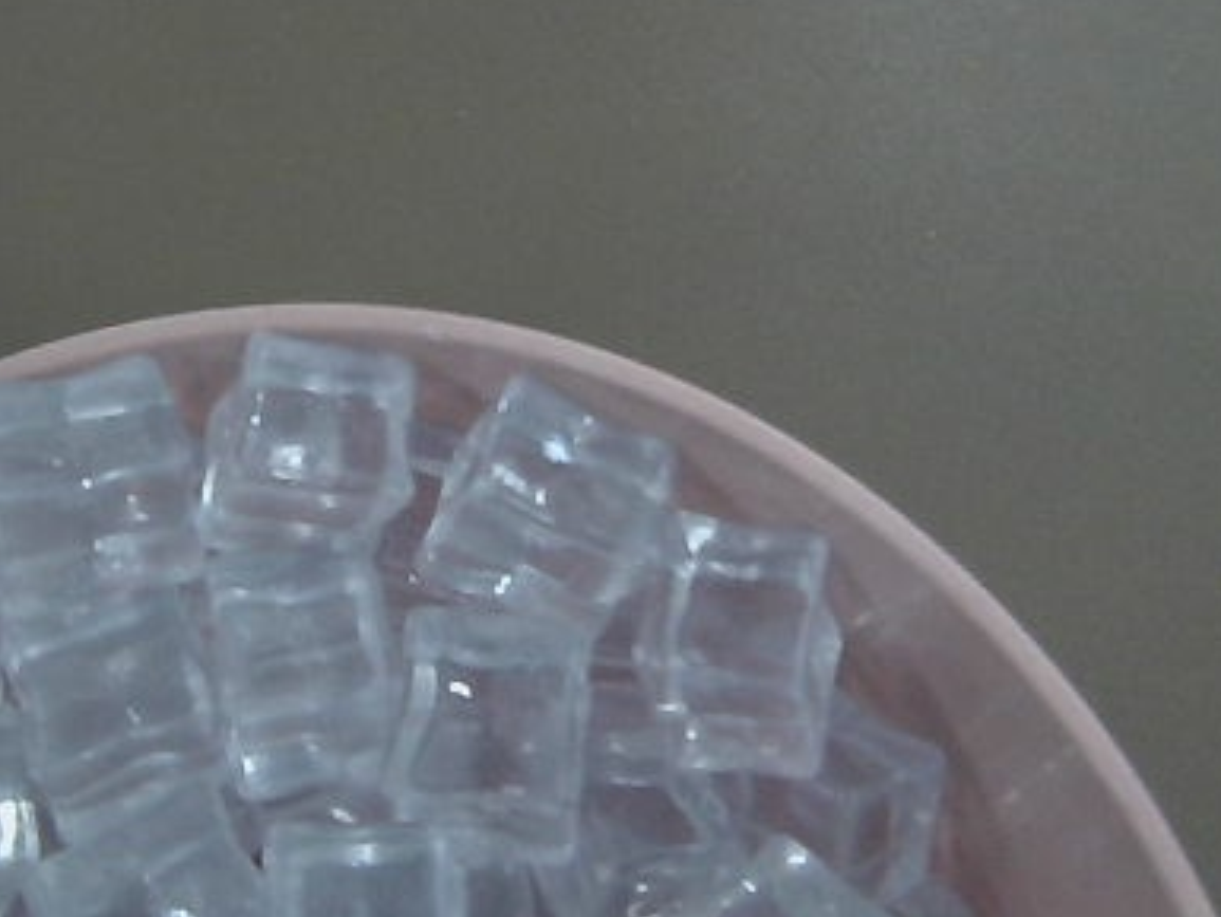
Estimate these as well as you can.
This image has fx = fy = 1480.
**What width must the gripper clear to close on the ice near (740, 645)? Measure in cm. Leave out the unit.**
2.3

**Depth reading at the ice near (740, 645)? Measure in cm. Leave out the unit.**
17.3

